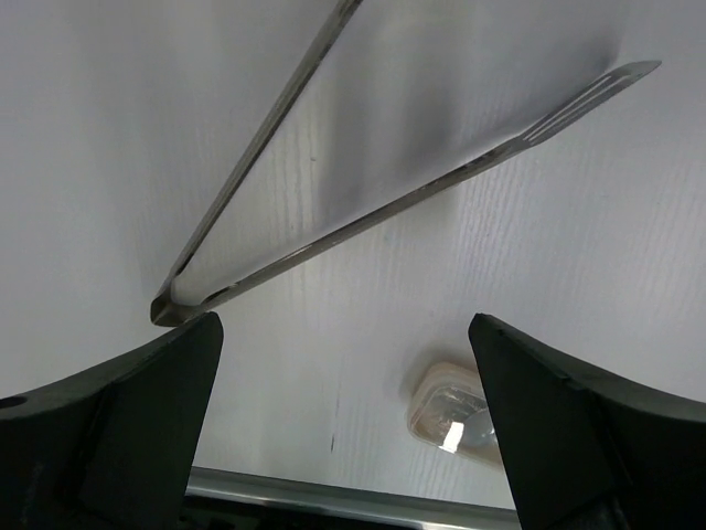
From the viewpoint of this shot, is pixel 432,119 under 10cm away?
No.
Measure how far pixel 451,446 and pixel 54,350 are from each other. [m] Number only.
0.273
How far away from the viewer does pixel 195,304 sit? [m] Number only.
0.265
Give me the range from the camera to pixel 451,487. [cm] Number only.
30.5
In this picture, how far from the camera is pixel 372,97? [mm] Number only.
207
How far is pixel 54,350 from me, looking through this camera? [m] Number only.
0.294
